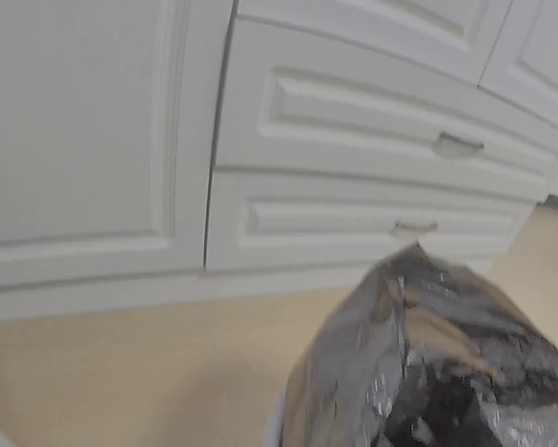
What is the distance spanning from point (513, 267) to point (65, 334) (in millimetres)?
1221

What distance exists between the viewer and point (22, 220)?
1.308 ft

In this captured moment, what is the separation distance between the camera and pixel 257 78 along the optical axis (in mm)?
403

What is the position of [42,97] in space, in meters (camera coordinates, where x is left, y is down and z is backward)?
(0.259, -0.149, -0.338)

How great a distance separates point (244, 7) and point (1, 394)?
581mm

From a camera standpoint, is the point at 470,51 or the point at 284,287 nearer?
the point at 470,51

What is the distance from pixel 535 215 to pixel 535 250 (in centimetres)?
52.7

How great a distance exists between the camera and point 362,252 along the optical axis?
2.115ft

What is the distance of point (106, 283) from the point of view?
1.647 ft

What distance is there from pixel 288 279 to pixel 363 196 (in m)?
0.205

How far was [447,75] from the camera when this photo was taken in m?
0.481

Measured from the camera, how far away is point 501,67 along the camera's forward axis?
1.630ft

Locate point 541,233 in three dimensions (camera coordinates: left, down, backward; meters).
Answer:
(-1.214, -0.006, -1.338)

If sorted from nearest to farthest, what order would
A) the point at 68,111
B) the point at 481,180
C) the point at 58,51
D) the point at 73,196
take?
1. the point at 58,51
2. the point at 68,111
3. the point at 73,196
4. the point at 481,180

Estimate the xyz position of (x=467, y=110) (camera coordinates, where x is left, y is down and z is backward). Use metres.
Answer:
(-0.301, -0.197, -0.513)

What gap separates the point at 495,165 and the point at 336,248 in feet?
1.181

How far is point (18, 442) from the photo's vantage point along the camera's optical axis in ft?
1.037

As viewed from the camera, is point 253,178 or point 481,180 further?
point 481,180

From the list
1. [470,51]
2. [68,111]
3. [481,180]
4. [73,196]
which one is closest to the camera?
[68,111]

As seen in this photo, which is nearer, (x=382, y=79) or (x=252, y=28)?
(x=252, y=28)

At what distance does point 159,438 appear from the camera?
0.369 meters

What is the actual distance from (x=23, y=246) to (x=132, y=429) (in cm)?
29.1

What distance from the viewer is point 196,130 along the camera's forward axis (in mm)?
423
